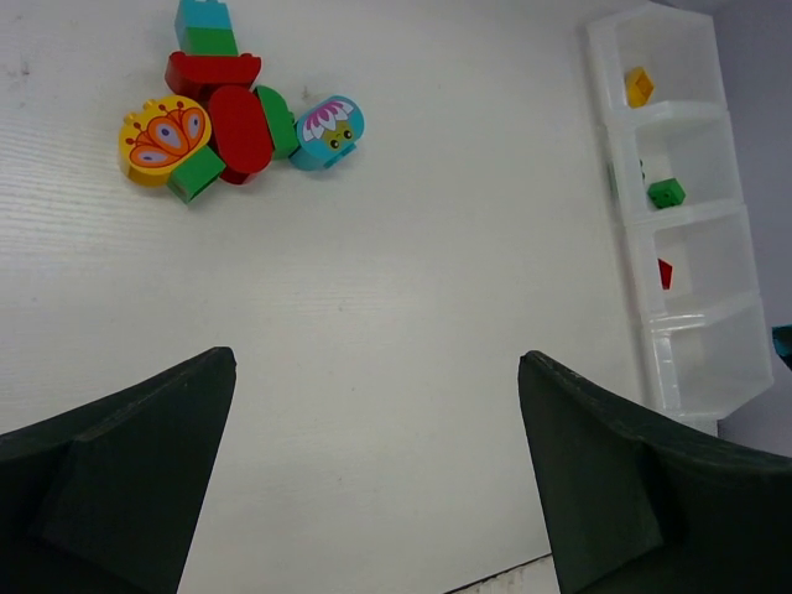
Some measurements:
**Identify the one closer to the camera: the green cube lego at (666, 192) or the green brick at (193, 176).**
The green brick.

